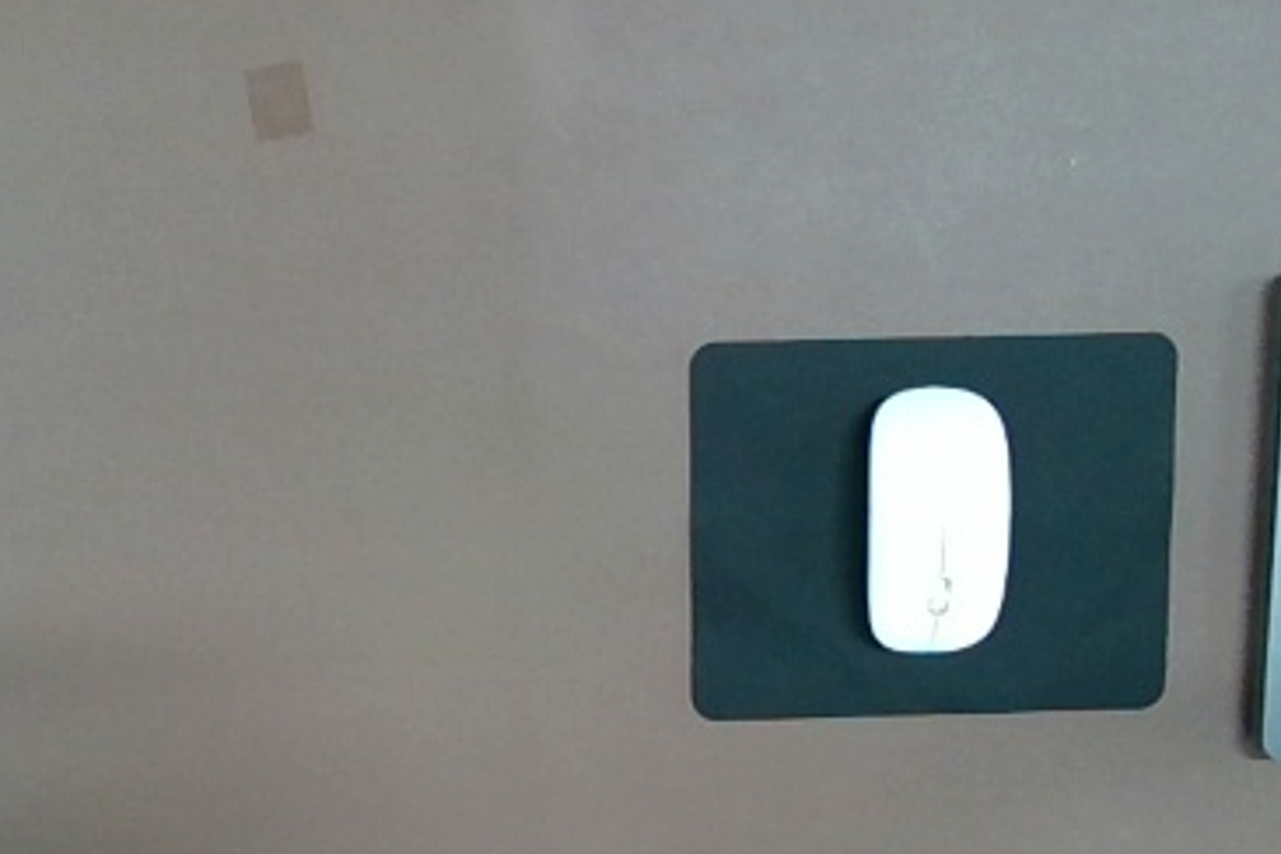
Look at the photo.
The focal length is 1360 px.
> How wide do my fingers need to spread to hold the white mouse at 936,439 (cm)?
Looks like 6.0 cm.
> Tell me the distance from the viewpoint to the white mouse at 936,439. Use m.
Estimated at 0.567 m.
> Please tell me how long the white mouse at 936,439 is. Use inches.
Somewhere around 4.5 in.
